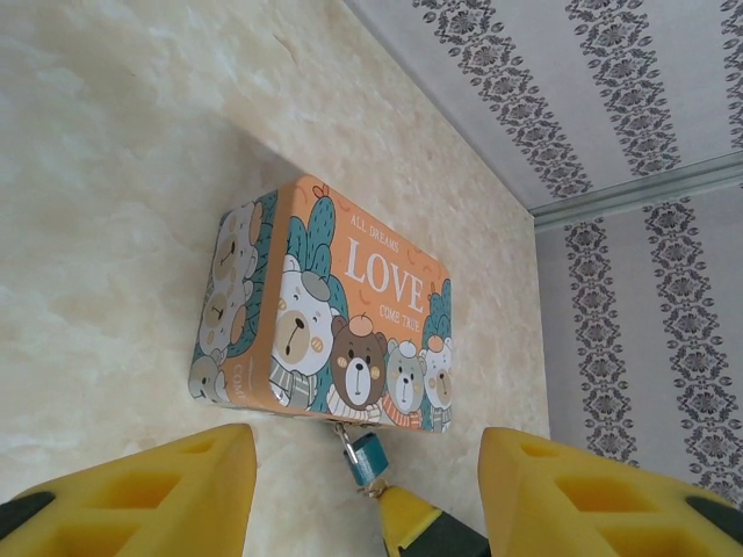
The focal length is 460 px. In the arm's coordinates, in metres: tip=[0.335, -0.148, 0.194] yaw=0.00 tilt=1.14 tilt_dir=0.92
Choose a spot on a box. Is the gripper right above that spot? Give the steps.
Box: at (326, 324)
Spot straight below the gripper: (33, 444)
Offset right in the picture ≈ 0.100 m
Offset up in the picture ≈ 0.064 m
Picture right, in the arm's axes = (cos(yaw), sin(yaw)) = (cos(0.00), sin(0.00)) = (1.000, 0.000)
Picture up, in the arm's axes = (-sin(yaw), cos(yaw)) = (0.000, 1.000)
Move = offset right * picture right + offset up * picture up = 0.100 * (1.000, 0.000) + 0.064 * (0.000, 1.000) = (0.100, 0.064) m
Goal = tip + move = (0.335, -0.148) + (0.100, 0.064) = (0.435, -0.084) m
Length of the move = sqrt(0.100^2 + 0.064^2) = 0.119 m
Lined up (within 0.02 m)? 0.119 >= 0.02, so no
